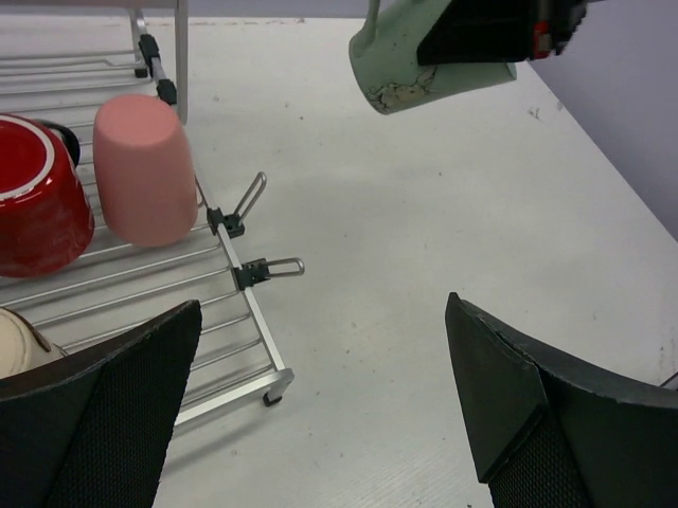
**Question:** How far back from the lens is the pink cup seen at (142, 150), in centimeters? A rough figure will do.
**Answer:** 27

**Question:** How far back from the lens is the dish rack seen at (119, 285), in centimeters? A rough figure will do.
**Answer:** 37

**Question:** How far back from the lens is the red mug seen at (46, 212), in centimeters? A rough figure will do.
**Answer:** 27

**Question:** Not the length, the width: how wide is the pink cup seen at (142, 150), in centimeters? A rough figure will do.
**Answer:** 7

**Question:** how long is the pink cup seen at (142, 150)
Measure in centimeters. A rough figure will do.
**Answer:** 12

